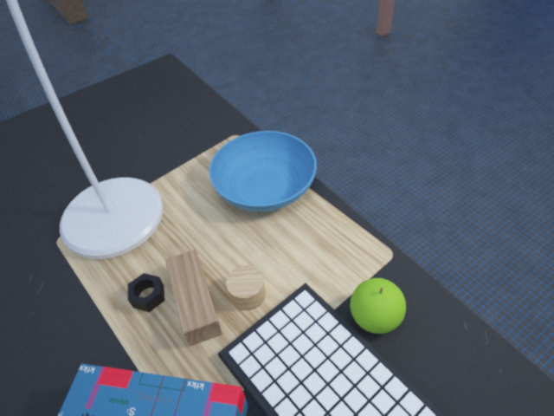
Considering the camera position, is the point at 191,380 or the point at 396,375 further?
the point at 396,375

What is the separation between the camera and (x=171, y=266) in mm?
512

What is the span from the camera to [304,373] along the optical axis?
1.439 feet

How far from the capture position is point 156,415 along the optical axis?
38.4 centimetres

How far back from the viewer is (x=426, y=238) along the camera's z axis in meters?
1.358

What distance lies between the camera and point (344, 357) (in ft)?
1.466

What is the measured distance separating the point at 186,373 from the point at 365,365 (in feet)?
0.628

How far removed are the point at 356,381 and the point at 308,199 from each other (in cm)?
26.5

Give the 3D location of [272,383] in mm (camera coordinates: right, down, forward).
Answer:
(-5, 179, 437)

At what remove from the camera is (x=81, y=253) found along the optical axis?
1.843 ft

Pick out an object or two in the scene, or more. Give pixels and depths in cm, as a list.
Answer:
- nut [143, 285]: 52.9 cm
- block [192, 298]: 48.2 cm

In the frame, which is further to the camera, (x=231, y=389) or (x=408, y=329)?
(x=408, y=329)

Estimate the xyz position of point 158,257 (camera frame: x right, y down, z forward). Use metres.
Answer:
(-0.156, 0.066, 0.566)

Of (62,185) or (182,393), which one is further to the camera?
(62,185)

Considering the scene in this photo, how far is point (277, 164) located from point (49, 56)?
214.1 centimetres

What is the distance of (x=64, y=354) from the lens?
0.488 meters

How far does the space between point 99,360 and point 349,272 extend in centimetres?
30.8

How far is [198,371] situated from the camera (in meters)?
0.464
